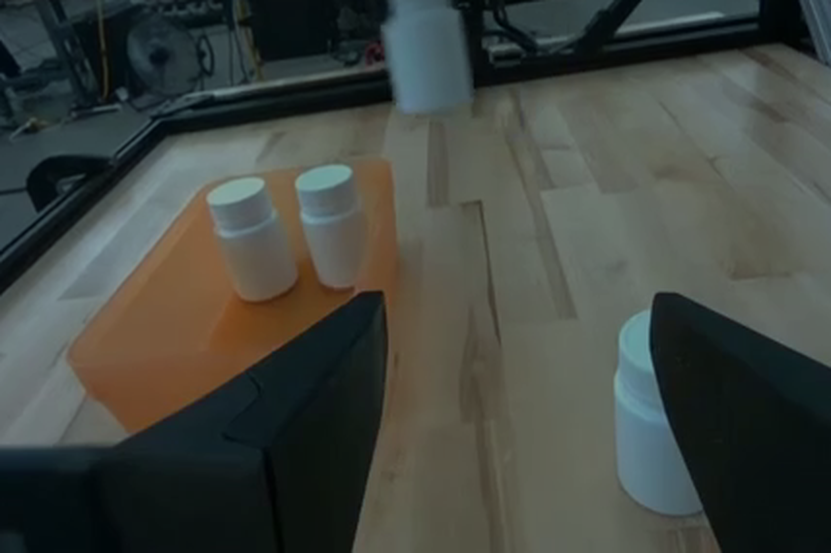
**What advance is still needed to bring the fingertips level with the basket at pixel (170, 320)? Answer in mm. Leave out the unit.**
199

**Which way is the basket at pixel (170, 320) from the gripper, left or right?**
left

